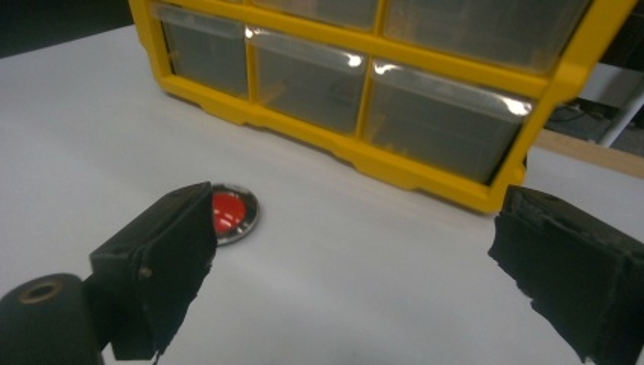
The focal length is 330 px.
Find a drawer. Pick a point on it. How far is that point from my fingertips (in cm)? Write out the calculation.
Where the fingertips would meet: pixel (347, 201), depth ≈ 11.2 cm
Drawer: pixel (444, 122), depth ≈ 26.1 cm
Forward = object depth - fingertip depth = 26.1 - 11.2 = 14.9 cm
Right of the fingertips ≈ 8.8 cm
Down from the fingertips ≈ -5.4 cm
Distance = √(forward² + right² + down²) = √(14.9² + 8.8² + (-5.4)²) = 18.1 cm
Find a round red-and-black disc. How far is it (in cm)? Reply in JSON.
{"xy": [236, 204], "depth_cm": 26.1}
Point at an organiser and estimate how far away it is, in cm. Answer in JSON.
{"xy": [419, 85], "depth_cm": 24.3}
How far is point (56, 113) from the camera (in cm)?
35.2
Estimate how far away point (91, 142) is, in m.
0.32
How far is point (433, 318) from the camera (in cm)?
21.1
